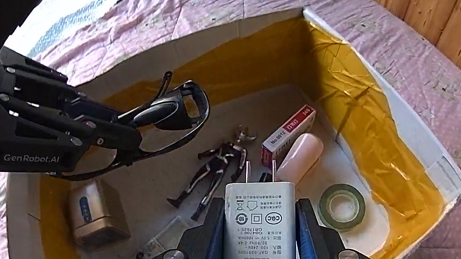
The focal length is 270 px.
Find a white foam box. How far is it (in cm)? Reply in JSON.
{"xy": [413, 123], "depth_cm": 17.6}
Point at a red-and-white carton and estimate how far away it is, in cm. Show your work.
Pixel: (289, 130)
Opposite edges: (263, 164), (310, 106)
Apparent size = √((310 − 263)² + (164 − 106)²) = 75 px
Actual size ≈ 7.7 cm
Distance from the camera = focal length × actual size / apparent size = 270 × 7.7 / 75 = 27.7 cm
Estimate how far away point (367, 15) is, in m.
0.447
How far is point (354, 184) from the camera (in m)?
0.266
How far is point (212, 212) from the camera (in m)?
0.105
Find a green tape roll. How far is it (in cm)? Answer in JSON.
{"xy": [342, 202], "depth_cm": 25.4}
